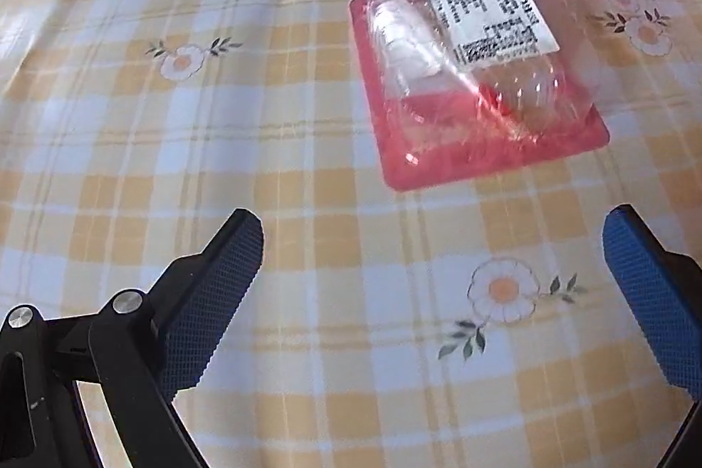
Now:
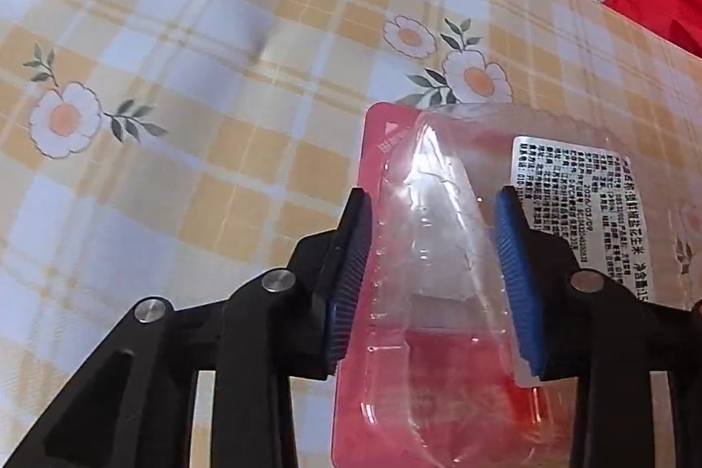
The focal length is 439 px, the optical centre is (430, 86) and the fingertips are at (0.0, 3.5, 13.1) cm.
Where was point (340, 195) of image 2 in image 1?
[345, 39]
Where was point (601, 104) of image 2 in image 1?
out of view
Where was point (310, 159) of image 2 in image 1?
[324, 28]
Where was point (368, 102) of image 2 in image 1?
out of view
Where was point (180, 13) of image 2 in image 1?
out of view
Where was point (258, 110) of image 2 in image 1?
[289, 17]
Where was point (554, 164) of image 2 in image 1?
out of view
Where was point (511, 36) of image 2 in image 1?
out of view
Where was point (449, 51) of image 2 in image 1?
out of view
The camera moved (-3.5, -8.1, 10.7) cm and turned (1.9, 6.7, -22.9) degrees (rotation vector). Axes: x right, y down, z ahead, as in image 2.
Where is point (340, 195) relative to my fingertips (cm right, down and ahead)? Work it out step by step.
Same point in image 1: (345, 39)
Lens distortion: small
With the camera's turn undone = (345, 39) rotated by (-1.9, -6.7, 22.9) degrees = (315, 12)
Parallax in y = 12 - 195 = -183 px
Pixels from centre = 12 - 86 = -74 px
Depth = (focal length * move down - pixels from centre * move ahead) / parallax = (439 * (-8.1) - (-74) * 10.7) / (-183) = (-3555.9 - (-791.8)) / (-183) = -2764.1 / (-183) = 15.1 cm
Right of the camera ≈ -3.2 cm
Down from the camera ≈ 3.9 cm
From the fingertips = (right, down, depth) - fingertips = (-3.2, 3.9, 15.1) - (0.0, 3.5, 13.1) = (-3.2, 0.4, 2.0) cm
Between the fingers? no
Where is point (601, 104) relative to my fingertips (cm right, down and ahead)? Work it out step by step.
Same point in image 1: out of view, so can't triangulate
Depth ≈ 24.4 cm
Right of the camera ≈ 10.1 cm
Down from the camera ≈ 1.1 cm
From the fingertips = (right, down, depth) - fingertips = (10.1, 1.1, 24.4) - (0.0, 3.5, 13.1) = (10.1, -2.4, 11.3) cm
Between the fingers? no
